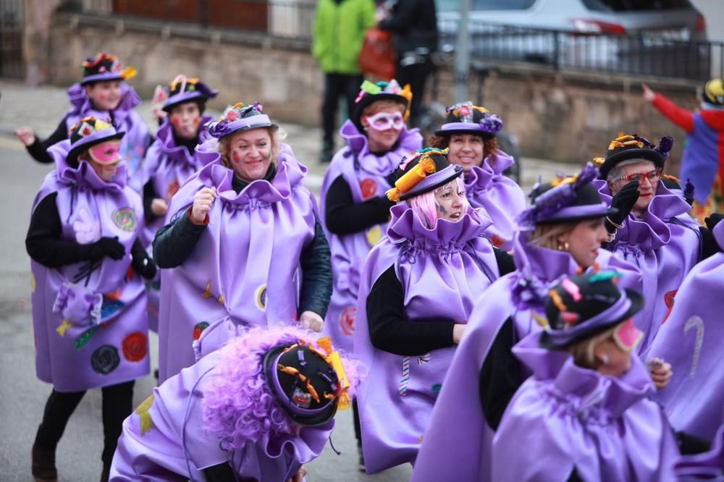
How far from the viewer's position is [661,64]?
13.2 metres

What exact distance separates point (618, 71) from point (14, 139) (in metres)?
8.56

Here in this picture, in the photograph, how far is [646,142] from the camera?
18.1ft

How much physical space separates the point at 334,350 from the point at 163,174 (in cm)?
385

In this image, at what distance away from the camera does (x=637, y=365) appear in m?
3.45

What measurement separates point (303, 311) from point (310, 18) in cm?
1341

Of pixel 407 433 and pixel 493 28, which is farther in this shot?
pixel 493 28

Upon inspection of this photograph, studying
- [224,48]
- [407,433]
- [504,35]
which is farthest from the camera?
[224,48]

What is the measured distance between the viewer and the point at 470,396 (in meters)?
3.88

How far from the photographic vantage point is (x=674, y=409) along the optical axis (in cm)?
442

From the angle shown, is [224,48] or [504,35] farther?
[224,48]

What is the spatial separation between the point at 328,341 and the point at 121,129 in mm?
4971

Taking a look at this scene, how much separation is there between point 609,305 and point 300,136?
12950 mm

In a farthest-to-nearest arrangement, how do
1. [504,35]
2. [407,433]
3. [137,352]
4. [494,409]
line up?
[504,35]
[137,352]
[407,433]
[494,409]

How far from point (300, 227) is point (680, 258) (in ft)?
5.98

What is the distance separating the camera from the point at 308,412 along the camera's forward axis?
12.7 ft

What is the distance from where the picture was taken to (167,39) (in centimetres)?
1838

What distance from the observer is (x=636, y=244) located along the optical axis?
5.37 metres

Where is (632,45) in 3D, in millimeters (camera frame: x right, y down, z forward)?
(3220, -2323, 13398)

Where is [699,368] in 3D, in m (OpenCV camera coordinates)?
(1.33, 0.50, 4.44)

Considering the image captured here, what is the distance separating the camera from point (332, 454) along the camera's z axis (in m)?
6.66

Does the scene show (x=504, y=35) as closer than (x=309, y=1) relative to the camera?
Yes

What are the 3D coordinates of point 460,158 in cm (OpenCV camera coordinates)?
(55, -46, 627)
